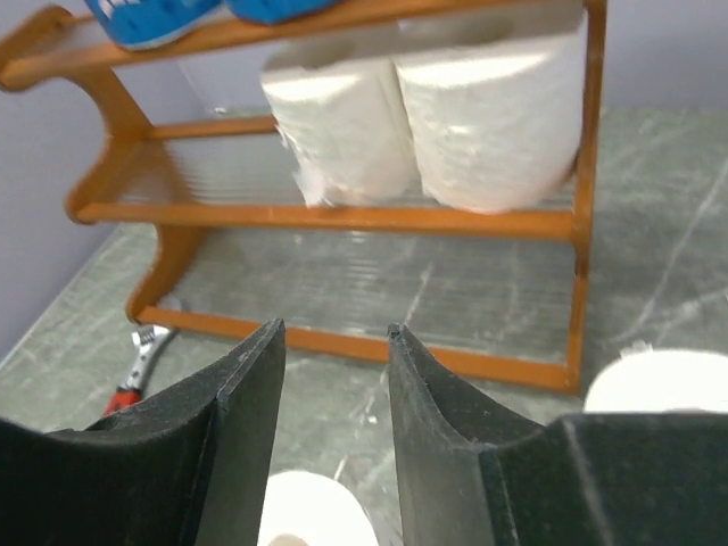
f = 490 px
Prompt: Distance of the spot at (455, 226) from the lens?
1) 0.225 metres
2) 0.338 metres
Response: 2

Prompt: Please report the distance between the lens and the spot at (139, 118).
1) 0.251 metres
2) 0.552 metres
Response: 2

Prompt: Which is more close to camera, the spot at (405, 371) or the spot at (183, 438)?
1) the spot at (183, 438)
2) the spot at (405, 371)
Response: 1

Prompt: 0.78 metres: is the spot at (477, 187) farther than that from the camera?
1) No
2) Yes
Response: 1

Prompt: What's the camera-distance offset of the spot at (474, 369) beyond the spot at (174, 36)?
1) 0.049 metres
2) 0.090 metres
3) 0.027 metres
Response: 2

